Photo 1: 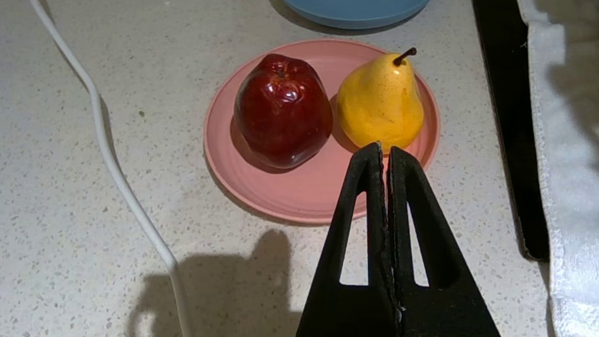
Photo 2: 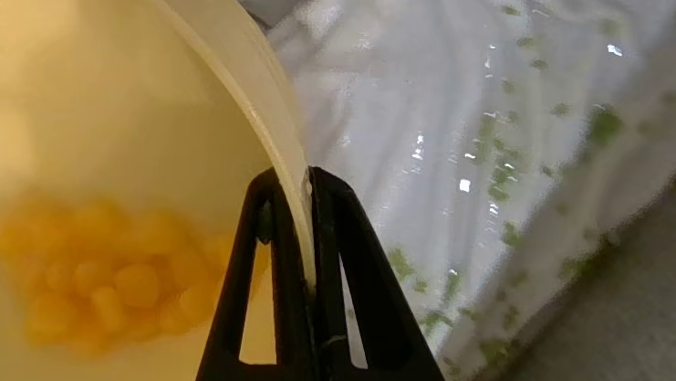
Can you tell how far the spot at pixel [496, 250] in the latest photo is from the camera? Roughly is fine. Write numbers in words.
thirty-nine centimetres
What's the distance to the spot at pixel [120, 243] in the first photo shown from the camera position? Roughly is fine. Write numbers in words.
thirty-four centimetres
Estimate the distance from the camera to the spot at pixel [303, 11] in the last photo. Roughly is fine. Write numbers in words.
thirty-six centimetres
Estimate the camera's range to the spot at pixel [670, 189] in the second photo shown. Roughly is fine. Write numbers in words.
thirty-five centimetres
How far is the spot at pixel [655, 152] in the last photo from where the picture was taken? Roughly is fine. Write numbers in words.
thirty-five centimetres
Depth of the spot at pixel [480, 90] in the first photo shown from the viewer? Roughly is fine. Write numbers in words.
forty centimetres
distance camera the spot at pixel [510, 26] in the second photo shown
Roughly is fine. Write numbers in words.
thirty-five centimetres
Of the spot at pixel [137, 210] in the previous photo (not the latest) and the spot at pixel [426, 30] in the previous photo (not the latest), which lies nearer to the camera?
the spot at pixel [137, 210] in the previous photo (not the latest)
